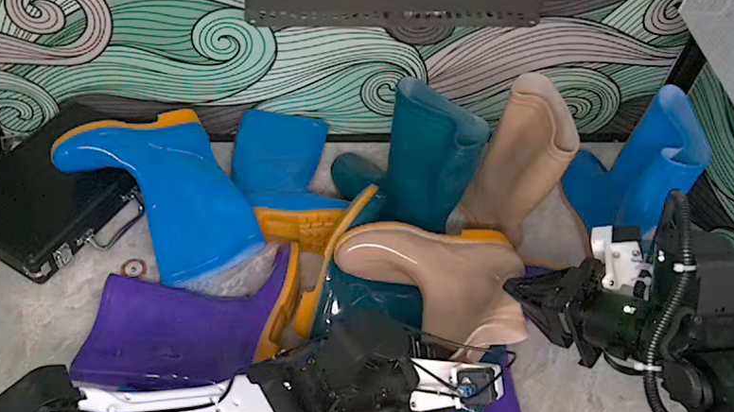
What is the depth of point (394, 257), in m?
0.892
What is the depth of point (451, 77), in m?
1.193
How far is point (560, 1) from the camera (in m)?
1.063
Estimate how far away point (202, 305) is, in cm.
100.8
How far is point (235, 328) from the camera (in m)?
0.945
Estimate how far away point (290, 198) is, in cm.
107.7
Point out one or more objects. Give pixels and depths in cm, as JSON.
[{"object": "black case", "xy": [39, 214], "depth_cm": 108.1}]
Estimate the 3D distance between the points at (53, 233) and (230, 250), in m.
0.267
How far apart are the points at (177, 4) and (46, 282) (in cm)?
47.2
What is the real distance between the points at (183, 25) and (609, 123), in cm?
78.2
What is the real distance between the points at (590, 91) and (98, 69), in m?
0.857
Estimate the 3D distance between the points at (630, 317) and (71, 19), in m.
0.901
